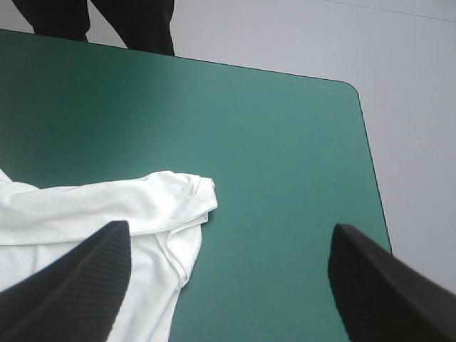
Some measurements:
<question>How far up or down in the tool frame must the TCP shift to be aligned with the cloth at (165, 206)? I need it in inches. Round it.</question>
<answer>Down: 6 in.</answer>
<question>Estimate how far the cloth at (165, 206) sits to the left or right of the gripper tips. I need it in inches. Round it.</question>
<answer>Left: 3 in.</answer>
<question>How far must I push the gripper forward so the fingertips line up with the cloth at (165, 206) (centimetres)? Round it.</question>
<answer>32 cm.</answer>
